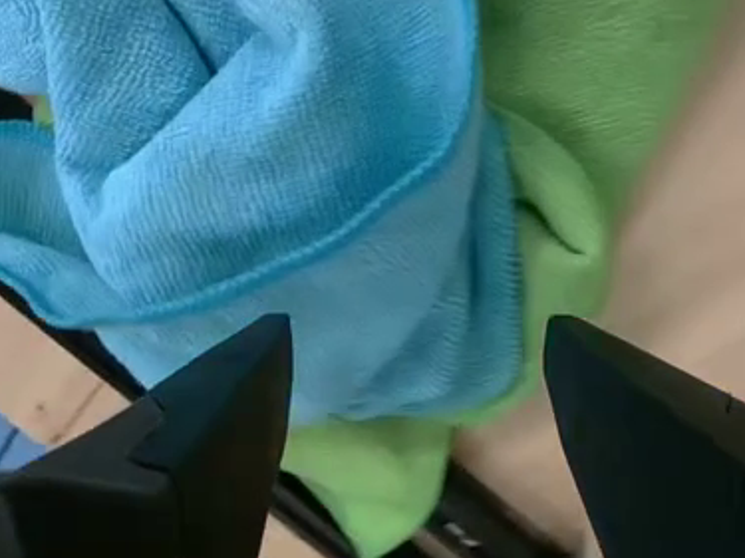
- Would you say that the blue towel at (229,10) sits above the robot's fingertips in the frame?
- yes
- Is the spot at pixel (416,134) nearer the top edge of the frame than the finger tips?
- yes
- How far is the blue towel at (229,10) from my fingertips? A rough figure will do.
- about 0.09 metres
